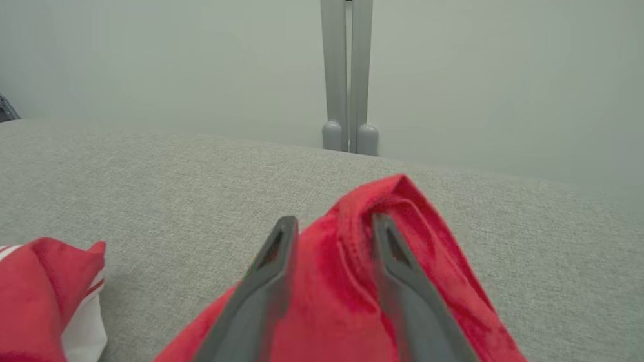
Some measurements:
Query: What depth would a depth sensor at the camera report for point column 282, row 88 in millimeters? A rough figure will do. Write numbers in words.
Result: Six hundred six millimetres.
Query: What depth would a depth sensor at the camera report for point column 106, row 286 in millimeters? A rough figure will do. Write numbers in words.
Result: One hundred ninety-seven millimetres.
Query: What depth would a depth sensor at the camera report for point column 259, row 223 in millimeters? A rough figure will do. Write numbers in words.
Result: Two hundred thirty-five millimetres.
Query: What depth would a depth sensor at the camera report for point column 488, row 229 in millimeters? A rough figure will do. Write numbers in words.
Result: Two hundred twenty-seven millimetres.
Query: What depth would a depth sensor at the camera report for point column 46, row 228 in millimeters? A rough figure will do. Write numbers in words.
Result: Two hundred forty-one millimetres.
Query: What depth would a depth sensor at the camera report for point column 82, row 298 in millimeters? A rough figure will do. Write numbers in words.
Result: One hundred sixty-one millimetres.
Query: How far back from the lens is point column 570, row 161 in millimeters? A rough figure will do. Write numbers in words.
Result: Five hundred nineteen millimetres.
